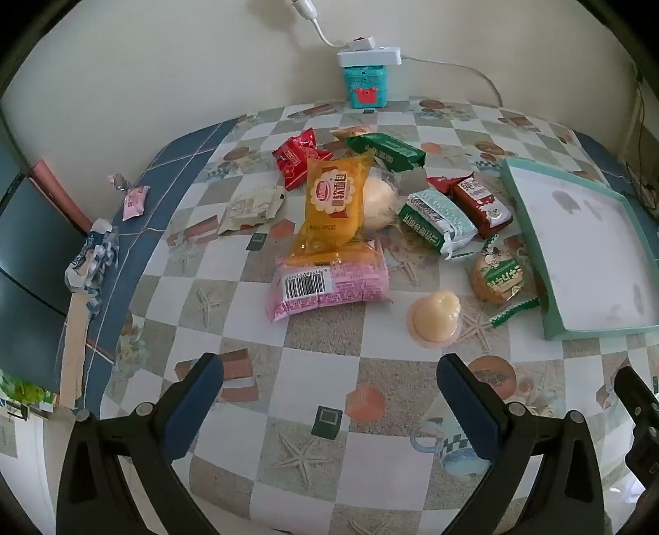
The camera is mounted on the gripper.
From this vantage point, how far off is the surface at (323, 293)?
19.9 centimeters.
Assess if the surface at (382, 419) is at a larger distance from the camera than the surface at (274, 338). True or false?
False.
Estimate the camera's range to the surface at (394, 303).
21.5 centimeters.
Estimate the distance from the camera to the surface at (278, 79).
41.9 centimeters.
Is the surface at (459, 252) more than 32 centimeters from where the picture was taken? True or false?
False.
